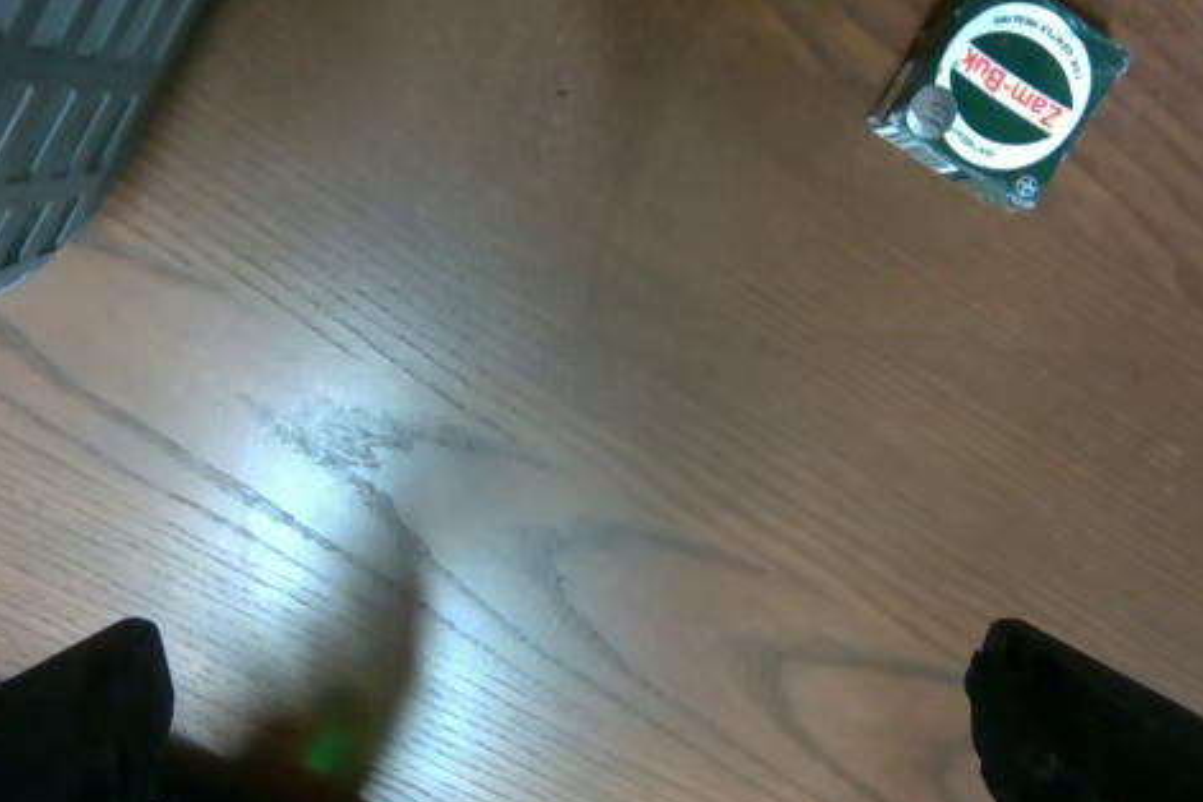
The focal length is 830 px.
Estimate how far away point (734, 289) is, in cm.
32.5
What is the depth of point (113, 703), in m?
0.09
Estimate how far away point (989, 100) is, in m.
0.29
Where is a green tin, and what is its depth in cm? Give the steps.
Position in the image: (1007, 72)
Edge pixels: (920, 36), (1073, 138)
Apparent size = √((1073 - 920)² + (138 - 36)²) = 184 px
Physical size ≈ 6.5 cm
Distance from the camera = focal length × physical size / apparent size = 830 × 6.5 / 184 = 29.3 cm
